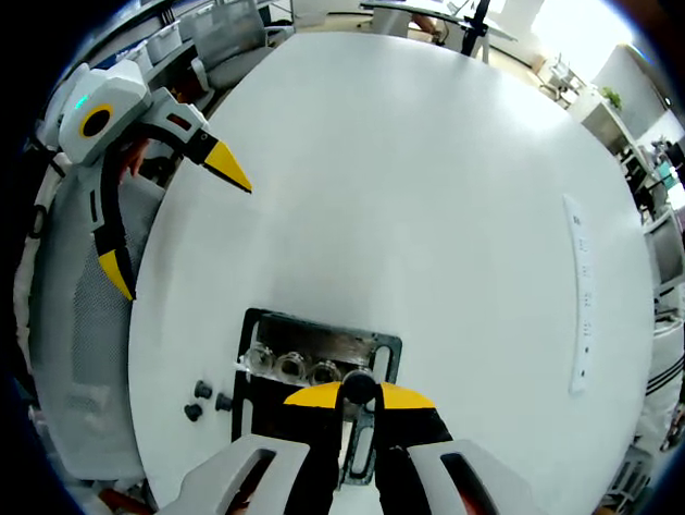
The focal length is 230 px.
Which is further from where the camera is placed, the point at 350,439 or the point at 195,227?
the point at 195,227

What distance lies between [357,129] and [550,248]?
295mm

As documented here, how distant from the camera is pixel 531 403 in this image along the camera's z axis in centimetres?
15.7

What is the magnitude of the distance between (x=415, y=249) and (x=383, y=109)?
0.210 m

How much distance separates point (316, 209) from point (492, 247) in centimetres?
18.9

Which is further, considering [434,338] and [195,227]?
[195,227]

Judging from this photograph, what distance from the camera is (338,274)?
0.206 meters

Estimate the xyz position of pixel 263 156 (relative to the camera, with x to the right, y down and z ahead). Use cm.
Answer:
(-9.5, -12.2, 24.9)

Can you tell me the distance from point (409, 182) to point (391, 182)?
0.019 metres

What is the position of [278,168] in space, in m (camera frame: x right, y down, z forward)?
(-0.072, -0.101, 0.242)

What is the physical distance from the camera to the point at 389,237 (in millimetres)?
215

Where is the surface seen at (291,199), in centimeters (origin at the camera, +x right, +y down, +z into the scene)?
(-5.2, -5.9, 22.9)

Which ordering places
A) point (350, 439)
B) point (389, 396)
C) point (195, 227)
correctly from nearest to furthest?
point (389, 396) < point (350, 439) < point (195, 227)

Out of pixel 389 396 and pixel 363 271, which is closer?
pixel 389 396

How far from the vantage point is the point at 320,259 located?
0.210m

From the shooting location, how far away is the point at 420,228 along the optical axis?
0.218 metres

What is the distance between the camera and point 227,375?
17.9cm

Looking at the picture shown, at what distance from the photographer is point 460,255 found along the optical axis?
0.688 feet

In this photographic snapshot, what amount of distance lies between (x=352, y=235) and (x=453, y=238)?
10.2cm

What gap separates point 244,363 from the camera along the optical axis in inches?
5.57

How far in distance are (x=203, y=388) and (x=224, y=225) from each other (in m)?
0.165

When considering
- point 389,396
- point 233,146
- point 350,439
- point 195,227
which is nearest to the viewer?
point 389,396

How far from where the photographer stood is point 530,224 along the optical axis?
22.1 centimetres
